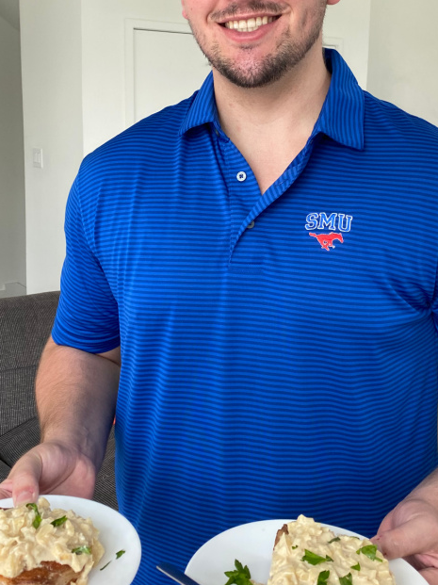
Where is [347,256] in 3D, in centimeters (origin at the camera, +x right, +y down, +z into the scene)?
(17, -5, 104)

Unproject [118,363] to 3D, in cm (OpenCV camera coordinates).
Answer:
(-18, 12, 140)

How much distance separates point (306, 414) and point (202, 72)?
421 centimetres

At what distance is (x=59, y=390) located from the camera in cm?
130

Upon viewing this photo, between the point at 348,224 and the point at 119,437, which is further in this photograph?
the point at 119,437

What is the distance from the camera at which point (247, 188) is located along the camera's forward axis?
3.66 feet

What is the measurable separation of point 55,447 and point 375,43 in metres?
6.59

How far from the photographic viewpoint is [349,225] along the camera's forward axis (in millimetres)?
1047

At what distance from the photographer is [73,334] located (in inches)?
52.4

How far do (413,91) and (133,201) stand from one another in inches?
244

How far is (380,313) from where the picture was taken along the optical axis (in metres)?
1.03

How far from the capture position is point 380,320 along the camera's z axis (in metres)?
1.04

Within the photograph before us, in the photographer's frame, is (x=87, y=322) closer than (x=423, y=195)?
No

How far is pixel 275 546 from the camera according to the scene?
0.94 meters

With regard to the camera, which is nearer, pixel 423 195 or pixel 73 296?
pixel 423 195

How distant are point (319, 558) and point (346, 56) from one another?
202 inches

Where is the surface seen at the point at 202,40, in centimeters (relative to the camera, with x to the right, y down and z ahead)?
(-3, -38, 113)

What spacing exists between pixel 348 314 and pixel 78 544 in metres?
0.45

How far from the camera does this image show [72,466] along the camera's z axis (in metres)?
1.20

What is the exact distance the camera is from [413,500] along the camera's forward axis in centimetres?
100

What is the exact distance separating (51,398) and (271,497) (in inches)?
16.3
